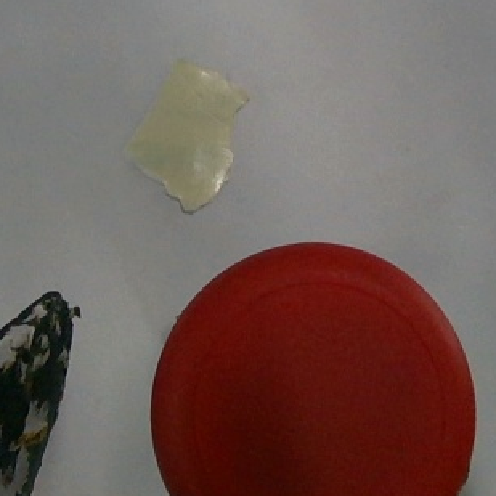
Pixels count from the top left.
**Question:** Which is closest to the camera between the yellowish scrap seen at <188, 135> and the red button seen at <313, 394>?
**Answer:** The red button is nearer.

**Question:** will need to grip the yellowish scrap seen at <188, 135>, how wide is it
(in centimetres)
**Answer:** Around 2.2 centimetres across.

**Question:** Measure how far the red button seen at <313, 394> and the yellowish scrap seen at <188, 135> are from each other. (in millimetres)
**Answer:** roughly 89 millimetres

